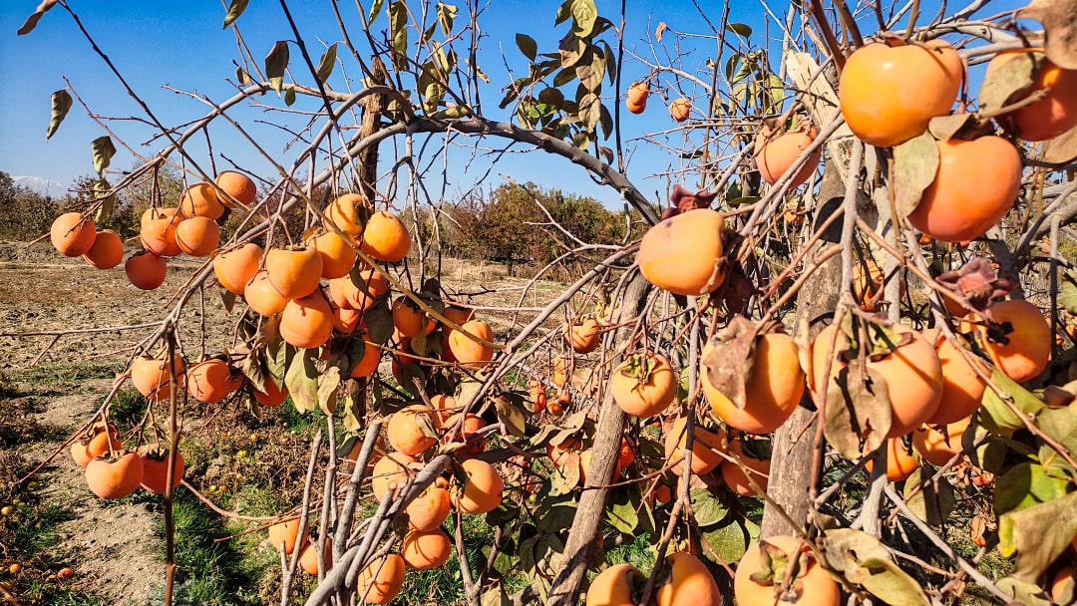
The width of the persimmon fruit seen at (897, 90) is 0.074 m.
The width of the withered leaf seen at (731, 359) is 0.029 m.
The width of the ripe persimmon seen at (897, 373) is 0.079 m.
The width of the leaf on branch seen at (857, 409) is 0.037 m.
